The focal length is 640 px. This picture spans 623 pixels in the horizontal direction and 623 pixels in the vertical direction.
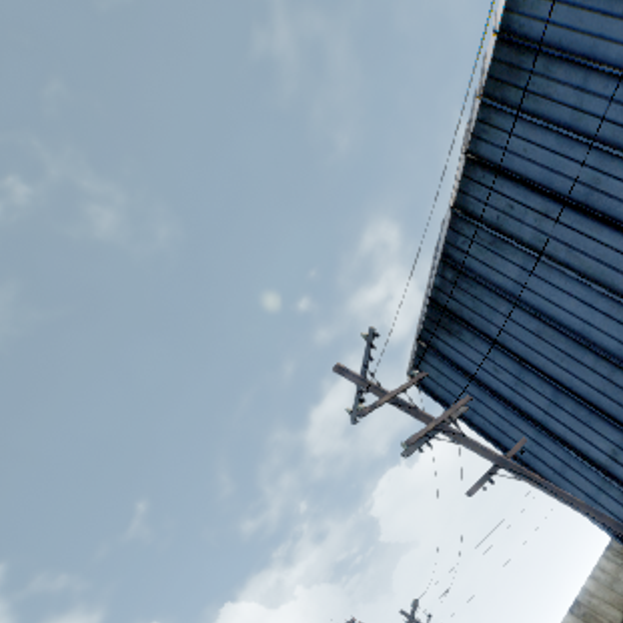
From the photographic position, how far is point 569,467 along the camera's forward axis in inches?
643

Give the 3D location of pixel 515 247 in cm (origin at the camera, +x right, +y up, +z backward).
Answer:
(549, 162, -1693)

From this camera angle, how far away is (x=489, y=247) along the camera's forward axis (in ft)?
57.9

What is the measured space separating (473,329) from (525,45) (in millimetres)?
7244

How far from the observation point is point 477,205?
58.4 ft

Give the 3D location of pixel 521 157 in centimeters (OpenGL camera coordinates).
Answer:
(539, 377, -1645)

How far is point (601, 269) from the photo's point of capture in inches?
589

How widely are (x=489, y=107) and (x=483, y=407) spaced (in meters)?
8.19

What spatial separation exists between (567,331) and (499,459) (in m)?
6.19

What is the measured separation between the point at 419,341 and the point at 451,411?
837 cm

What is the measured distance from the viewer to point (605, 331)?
592 inches

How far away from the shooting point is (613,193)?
14.5 metres

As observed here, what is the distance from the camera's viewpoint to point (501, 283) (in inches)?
688

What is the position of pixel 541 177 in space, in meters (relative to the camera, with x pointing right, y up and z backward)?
(5.79, 3.23, -16.05)

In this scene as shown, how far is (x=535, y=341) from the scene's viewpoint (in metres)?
16.8

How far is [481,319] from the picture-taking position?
1823 centimetres
